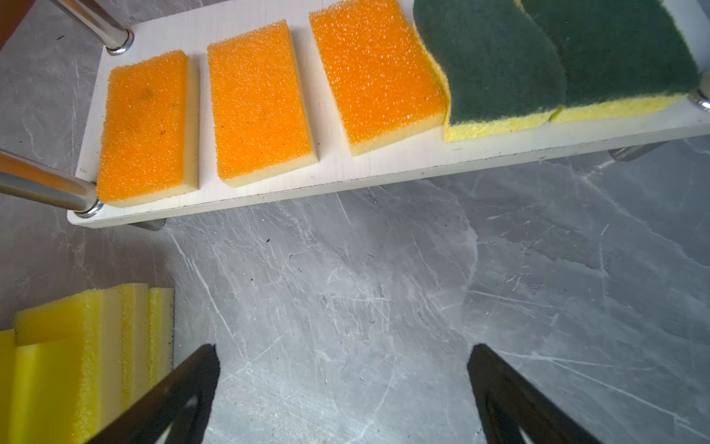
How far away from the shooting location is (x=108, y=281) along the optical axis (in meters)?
0.266

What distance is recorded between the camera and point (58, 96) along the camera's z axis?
0.348 m

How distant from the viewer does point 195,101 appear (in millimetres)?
215

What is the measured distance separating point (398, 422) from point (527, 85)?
0.242 meters

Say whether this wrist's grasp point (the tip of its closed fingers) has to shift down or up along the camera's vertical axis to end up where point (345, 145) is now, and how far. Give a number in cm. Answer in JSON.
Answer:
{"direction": "up", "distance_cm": 10.2}

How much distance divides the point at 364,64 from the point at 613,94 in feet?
0.503

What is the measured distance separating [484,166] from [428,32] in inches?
3.81

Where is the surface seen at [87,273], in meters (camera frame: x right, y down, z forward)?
(-0.285, 0.057, 0.272)

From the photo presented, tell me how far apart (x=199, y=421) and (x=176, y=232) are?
0.232 metres

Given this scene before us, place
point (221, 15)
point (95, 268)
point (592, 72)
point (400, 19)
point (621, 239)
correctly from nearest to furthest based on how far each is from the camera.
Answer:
1. point (592, 72)
2. point (400, 19)
3. point (621, 239)
4. point (221, 15)
5. point (95, 268)

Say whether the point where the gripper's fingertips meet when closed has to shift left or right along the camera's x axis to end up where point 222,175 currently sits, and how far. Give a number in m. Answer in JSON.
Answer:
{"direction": "left", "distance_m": 0.088}

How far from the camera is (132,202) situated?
196 mm

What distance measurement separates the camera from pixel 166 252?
0.264 m

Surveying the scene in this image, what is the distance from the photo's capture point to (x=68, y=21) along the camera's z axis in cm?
38.8

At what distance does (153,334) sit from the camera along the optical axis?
22.5 centimetres

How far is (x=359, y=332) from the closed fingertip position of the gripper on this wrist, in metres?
0.129

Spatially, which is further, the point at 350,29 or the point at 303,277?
the point at 303,277

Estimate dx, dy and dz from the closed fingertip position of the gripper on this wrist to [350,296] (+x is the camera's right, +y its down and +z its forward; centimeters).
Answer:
(0.2, 1.6, 13.0)

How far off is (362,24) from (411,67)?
54 mm

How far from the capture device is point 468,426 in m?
0.189

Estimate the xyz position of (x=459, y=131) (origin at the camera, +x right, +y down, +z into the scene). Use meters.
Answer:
(0.074, -0.054, 0.165)

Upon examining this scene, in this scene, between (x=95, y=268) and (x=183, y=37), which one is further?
(x=95, y=268)

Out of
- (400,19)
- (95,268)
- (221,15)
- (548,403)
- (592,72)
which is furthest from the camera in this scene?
(95,268)

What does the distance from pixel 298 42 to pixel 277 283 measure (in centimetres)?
20.6

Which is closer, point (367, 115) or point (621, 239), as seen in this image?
point (367, 115)

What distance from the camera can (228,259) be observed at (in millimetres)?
251

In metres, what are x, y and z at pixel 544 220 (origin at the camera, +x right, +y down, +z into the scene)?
(0.171, 0.002, 0.216)
